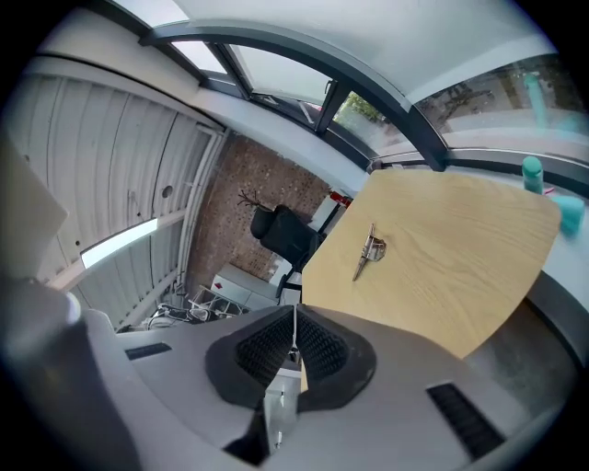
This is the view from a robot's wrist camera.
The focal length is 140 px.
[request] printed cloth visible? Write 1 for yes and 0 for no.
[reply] 0
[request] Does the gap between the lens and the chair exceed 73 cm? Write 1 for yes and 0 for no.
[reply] 1
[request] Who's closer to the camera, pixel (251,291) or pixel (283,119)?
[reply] pixel (283,119)
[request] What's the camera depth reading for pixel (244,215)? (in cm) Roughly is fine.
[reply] 275 cm
